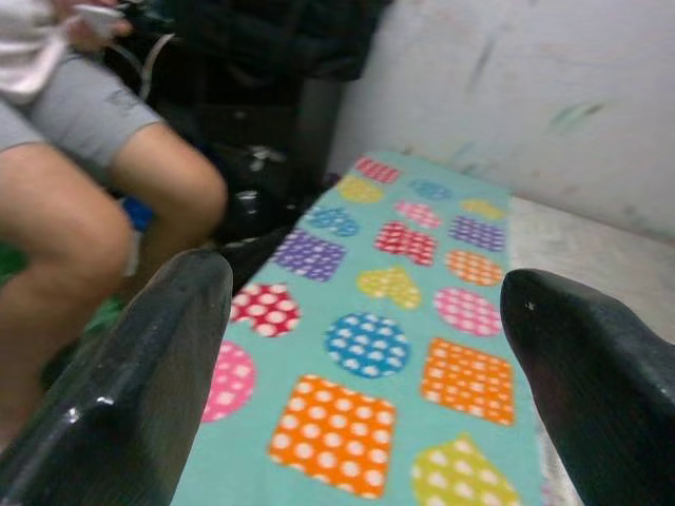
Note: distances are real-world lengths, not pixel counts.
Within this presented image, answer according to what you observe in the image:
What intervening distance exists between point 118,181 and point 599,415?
2.646 ft

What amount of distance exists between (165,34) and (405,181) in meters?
0.748

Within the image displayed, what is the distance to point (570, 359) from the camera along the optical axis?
0.075 meters

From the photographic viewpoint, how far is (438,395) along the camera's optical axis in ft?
1.990

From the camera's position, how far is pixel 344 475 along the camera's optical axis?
1.567 ft

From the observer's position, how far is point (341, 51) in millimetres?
1032

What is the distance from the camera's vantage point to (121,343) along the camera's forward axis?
0.200ft

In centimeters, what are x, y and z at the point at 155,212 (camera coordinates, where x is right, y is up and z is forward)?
(-33.9, 7.2, 77.5)

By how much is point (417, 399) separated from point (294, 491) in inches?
8.49

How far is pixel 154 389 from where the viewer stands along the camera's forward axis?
60 mm

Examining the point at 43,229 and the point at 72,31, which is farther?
the point at 72,31

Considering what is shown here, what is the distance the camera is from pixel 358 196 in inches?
42.71

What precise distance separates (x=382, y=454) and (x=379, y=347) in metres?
0.181

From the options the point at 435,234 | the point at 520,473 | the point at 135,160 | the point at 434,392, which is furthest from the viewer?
the point at 435,234

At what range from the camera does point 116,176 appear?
2.387 ft

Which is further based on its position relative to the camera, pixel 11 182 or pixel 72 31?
pixel 72 31

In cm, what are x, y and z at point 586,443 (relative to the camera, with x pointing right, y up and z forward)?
(4.0, -3.1, 7.0)

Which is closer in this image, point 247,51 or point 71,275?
point 71,275

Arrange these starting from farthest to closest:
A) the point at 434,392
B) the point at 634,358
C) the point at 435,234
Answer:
the point at 435,234 → the point at 434,392 → the point at 634,358

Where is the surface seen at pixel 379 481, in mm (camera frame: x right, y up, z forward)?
(42, -259, 480)

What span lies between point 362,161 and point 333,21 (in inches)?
15.74

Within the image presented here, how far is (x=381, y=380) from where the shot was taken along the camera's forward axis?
609mm

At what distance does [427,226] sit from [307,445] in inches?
26.11
